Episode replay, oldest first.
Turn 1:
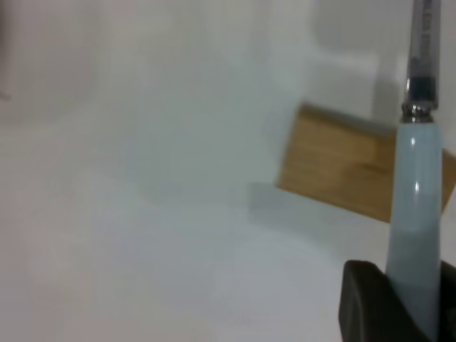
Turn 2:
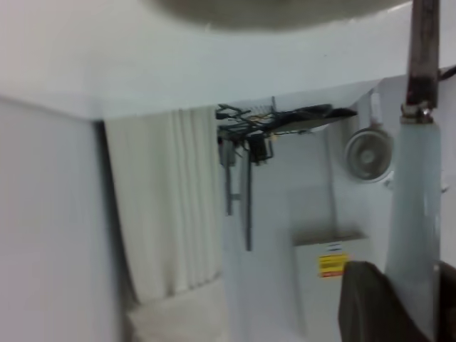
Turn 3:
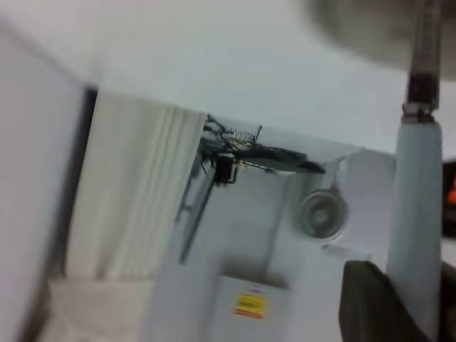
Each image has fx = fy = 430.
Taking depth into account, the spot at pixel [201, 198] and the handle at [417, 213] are 1.793 m apart.
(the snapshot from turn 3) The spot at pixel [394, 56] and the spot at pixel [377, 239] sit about 2.532 m from each other.
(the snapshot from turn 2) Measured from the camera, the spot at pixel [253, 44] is 0.441 m away.
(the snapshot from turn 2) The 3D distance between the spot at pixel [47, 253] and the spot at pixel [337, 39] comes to 0.447 m.
